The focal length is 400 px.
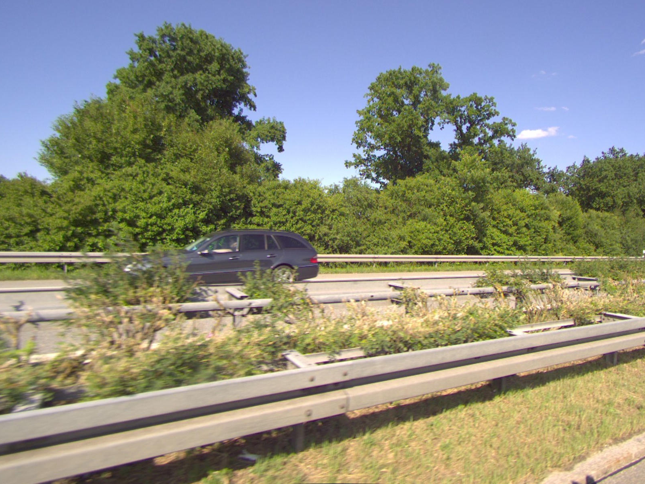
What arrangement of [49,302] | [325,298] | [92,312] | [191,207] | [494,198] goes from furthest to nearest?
[494,198], [191,207], [325,298], [49,302], [92,312]

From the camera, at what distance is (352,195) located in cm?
2161

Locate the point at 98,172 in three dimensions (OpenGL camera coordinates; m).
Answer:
(-9.17, 2.73, -16.76)

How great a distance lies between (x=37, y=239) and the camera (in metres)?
14.3

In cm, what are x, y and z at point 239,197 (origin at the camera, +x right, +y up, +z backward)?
(-373, 196, -1821)

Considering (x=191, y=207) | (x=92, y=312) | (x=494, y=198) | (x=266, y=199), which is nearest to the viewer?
(x=92, y=312)

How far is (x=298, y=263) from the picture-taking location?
1022 centimetres

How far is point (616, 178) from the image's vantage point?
170ft

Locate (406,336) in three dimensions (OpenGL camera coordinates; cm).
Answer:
(60, -65, -282)

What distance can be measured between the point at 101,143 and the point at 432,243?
1742 centimetres

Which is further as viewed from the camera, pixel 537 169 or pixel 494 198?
pixel 537 169

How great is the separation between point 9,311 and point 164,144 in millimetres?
18502

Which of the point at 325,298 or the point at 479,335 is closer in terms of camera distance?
the point at 479,335

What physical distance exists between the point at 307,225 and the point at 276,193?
2.05 meters

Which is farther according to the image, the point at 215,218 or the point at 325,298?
the point at 215,218

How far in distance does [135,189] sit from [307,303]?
46.1 ft

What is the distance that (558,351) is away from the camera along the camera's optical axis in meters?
3.36

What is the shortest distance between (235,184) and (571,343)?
15592mm

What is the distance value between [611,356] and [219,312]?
176 inches

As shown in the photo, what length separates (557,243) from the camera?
101 ft

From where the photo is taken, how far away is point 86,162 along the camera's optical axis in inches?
668

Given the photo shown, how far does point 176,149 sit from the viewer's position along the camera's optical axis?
1967 centimetres

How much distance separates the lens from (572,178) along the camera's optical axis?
57.2m
